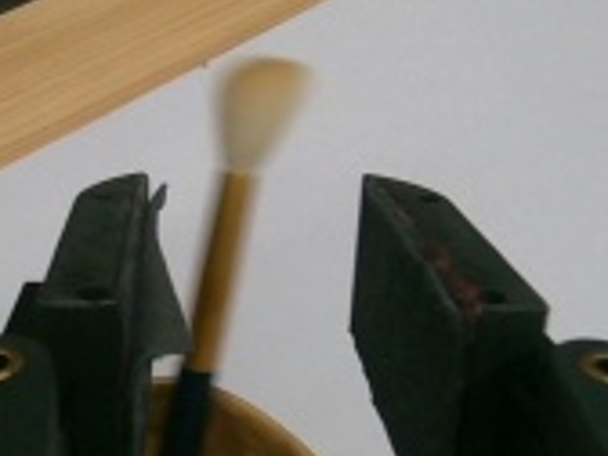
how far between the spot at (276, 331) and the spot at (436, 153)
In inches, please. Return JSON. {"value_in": 3.7}
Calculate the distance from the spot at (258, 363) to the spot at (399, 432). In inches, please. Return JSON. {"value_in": 5.7}
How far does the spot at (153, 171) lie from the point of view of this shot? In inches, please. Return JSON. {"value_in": 10.9}
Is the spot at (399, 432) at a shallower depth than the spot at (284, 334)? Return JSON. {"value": true}
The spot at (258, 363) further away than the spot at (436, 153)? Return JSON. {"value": false}
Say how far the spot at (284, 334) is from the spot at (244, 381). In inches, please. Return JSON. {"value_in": 0.8}
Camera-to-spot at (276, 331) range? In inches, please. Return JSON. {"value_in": 9.7}
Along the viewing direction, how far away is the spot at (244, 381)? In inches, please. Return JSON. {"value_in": 9.2}
